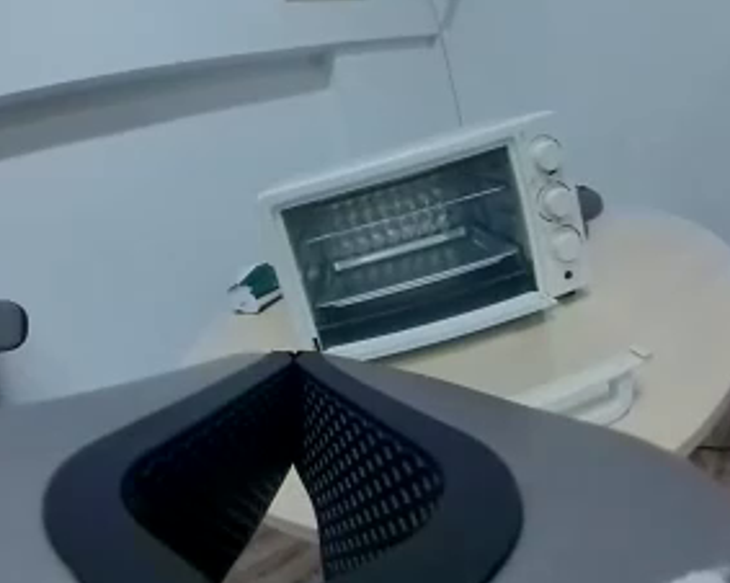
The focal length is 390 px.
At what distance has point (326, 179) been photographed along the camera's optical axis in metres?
0.471

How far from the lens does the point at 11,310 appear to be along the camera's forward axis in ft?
0.443

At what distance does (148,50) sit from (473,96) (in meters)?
1.469

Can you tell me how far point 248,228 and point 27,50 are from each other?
95.1cm

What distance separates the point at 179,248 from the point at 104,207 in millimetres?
287

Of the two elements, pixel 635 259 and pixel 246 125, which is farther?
pixel 246 125

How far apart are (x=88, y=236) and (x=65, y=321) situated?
0.940 feet

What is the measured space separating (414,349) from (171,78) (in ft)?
3.940

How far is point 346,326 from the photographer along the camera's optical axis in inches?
23.83

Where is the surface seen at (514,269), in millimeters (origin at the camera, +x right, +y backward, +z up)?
(227, -594, 26)

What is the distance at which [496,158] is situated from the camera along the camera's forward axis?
51.5 cm

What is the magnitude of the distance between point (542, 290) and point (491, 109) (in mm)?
1454

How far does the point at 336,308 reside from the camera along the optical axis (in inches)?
22.97

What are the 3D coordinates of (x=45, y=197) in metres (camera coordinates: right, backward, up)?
(-0.984, -0.942, 0.231)

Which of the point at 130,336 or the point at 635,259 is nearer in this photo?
the point at 635,259

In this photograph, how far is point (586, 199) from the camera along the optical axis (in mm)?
814

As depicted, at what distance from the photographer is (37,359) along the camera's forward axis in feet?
3.338

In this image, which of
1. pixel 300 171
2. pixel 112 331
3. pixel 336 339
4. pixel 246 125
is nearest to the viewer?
pixel 336 339

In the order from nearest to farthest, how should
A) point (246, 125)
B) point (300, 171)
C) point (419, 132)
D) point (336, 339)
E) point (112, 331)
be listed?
point (336, 339) < point (112, 331) < point (246, 125) < point (300, 171) < point (419, 132)

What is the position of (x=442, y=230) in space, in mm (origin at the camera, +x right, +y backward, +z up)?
(151, -755, 113)

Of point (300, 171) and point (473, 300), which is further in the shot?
point (300, 171)

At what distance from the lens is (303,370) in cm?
11.1

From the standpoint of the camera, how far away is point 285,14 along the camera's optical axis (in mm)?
1160
